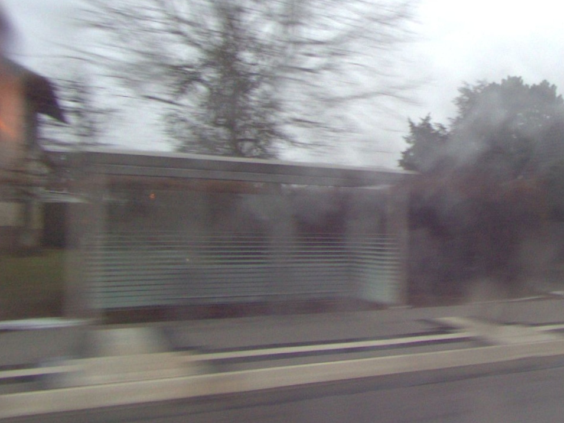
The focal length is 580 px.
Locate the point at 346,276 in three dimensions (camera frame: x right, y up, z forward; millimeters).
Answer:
(1174, -1136, 10523)

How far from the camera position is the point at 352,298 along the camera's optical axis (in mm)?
10692

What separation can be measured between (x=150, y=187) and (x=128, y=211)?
2.16 feet

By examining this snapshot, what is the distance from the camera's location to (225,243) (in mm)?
11389

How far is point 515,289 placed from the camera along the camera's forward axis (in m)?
13.8

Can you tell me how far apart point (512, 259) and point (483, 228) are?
1.06m

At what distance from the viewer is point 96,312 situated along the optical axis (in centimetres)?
1027

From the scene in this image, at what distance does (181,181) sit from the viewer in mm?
11288

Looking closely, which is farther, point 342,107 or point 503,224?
point 503,224

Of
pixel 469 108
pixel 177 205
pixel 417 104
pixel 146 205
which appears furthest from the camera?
pixel 469 108

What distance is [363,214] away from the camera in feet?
35.4

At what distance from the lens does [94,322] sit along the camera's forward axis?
9.51 metres

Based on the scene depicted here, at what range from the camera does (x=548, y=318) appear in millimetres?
8601

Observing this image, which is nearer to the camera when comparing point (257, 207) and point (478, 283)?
point (257, 207)

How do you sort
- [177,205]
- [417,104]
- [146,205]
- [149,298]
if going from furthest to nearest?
[417,104]
[177,205]
[146,205]
[149,298]

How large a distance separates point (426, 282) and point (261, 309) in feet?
14.8

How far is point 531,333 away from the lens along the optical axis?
7.77 meters

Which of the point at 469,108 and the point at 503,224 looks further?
the point at 469,108

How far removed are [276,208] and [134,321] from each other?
110 inches

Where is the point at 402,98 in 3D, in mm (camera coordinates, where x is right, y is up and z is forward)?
(2579, 2328, 12316)

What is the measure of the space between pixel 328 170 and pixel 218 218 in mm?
3915

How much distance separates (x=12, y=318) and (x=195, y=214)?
122 inches

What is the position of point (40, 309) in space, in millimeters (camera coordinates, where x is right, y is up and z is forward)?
(-3954, -1581, 10729)
